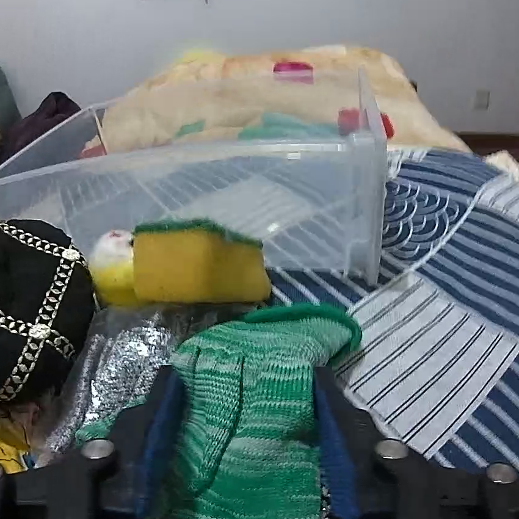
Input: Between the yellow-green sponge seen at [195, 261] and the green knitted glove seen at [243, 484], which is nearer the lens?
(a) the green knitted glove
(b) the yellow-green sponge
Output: (a) the green knitted glove
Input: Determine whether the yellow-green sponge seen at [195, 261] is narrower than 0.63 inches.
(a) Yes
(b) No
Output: (b) No
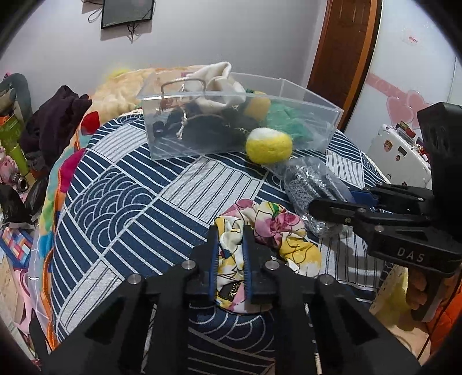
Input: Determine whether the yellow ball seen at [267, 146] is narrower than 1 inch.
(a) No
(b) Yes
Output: (a) No
